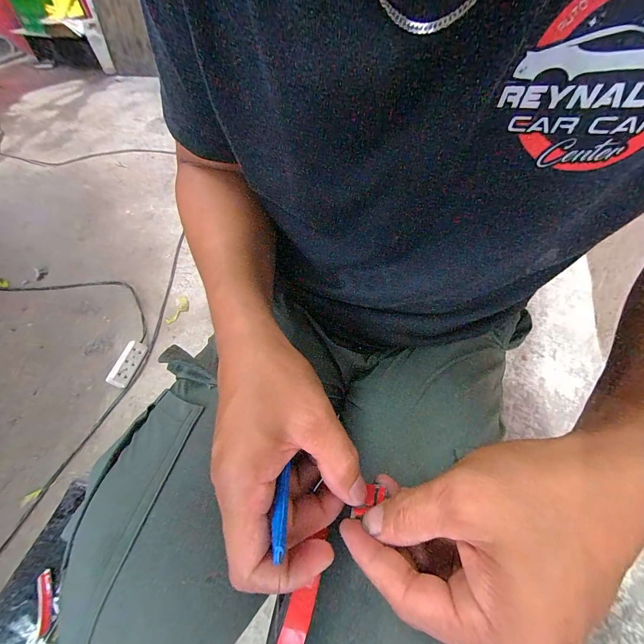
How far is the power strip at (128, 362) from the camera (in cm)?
73.4
